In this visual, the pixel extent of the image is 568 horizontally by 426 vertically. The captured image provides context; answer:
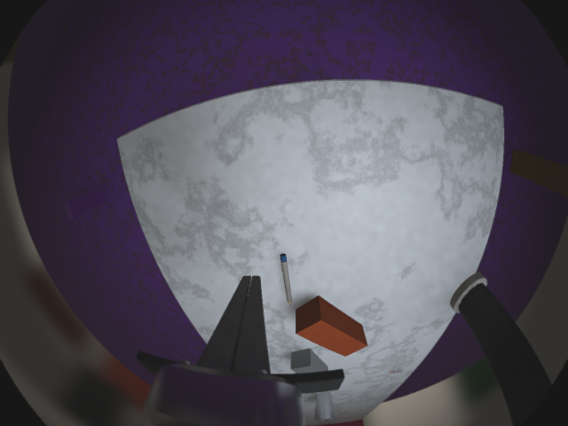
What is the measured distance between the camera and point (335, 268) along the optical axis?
0.760 ft

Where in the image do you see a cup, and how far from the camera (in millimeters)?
[324,407], 374 millimeters

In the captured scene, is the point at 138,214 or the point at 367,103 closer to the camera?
the point at 367,103

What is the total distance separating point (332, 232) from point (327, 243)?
0.56 inches

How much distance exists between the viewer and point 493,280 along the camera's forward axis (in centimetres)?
105.4

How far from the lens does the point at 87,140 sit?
0.77 metres

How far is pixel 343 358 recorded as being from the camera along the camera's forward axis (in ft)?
1.07

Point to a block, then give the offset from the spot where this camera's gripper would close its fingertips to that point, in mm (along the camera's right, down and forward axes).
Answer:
(329, 327), offset (84, 91, 57)

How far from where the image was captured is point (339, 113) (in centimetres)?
16.5

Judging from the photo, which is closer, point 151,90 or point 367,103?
point 367,103

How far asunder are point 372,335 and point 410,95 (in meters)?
0.37

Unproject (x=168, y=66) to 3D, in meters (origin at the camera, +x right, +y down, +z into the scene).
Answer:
(-0.545, -0.692, 0.640)

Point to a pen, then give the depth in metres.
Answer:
[286,277], 0.231 metres

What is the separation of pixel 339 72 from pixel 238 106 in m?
0.72

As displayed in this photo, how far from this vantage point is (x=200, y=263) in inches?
9.46

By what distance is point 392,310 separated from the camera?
0.26 m

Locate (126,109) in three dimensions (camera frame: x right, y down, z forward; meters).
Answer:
(-0.835, -0.548, 0.715)

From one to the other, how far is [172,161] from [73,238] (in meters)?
2.11

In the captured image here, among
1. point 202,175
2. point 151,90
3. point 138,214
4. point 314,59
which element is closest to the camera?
point 202,175

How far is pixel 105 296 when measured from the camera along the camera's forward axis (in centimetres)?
137.2
